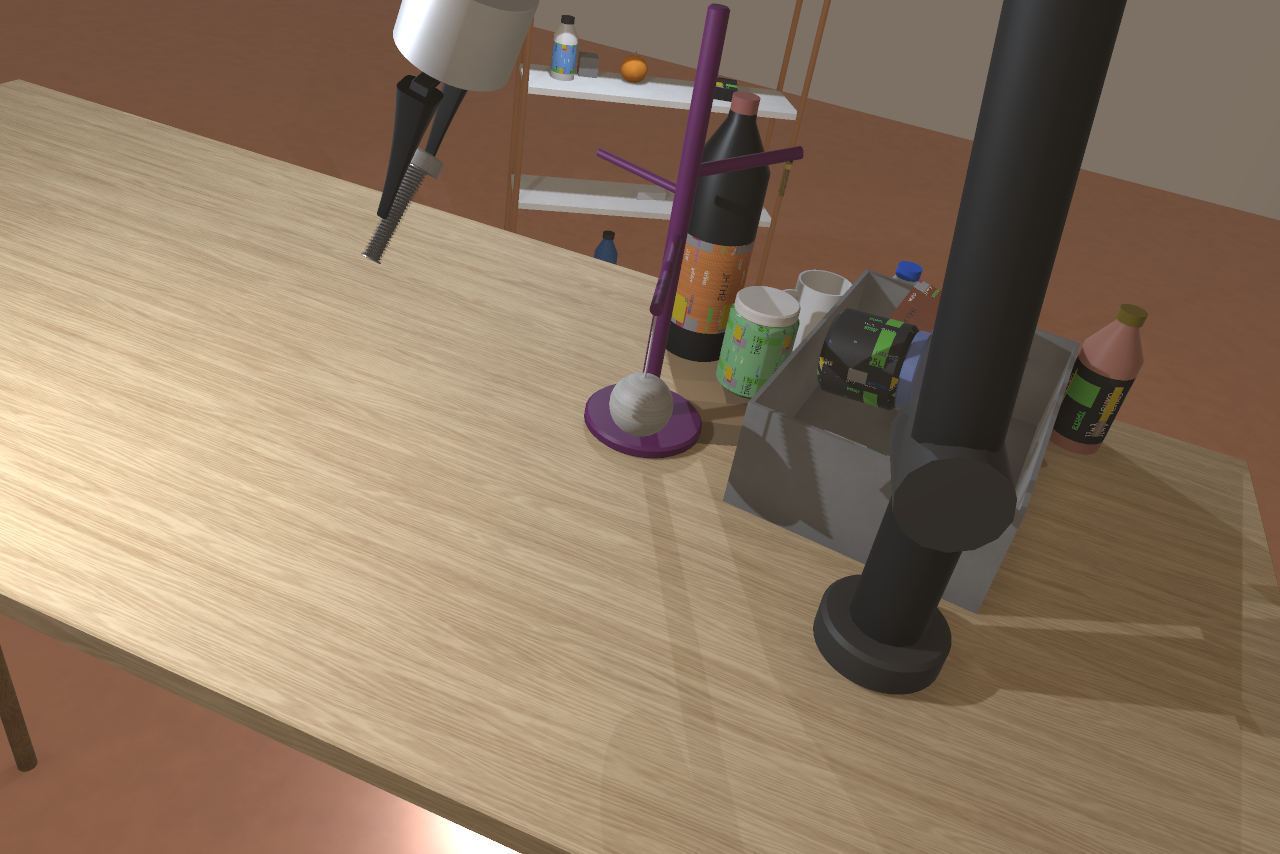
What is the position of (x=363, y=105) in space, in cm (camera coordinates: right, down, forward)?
(-120.3, -139.9, 430.7)

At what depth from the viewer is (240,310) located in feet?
3.764

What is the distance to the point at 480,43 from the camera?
58.9 cm

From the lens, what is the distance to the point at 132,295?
113.9cm

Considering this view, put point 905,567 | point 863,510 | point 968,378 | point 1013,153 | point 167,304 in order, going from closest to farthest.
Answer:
point 1013,153
point 968,378
point 905,567
point 863,510
point 167,304

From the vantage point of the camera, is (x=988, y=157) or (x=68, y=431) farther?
(x=68, y=431)

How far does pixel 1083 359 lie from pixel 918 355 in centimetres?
29.2

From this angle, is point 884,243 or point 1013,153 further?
point 884,243

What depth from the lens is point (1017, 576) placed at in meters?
0.965

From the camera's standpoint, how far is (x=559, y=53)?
221.3cm

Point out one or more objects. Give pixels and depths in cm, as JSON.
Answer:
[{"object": "bolt", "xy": [403, 197], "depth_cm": 70.6}, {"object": "bottle", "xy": [719, 237], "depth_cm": 111.4}]

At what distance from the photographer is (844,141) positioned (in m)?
4.913

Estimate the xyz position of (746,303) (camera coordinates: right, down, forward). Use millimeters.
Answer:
(119, -138, 1106)

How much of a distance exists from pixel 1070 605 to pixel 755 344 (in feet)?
1.373

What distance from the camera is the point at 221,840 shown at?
1.542m

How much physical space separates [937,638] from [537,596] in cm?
33.9

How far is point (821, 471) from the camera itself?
920 millimetres

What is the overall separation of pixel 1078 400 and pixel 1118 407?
4.6 centimetres
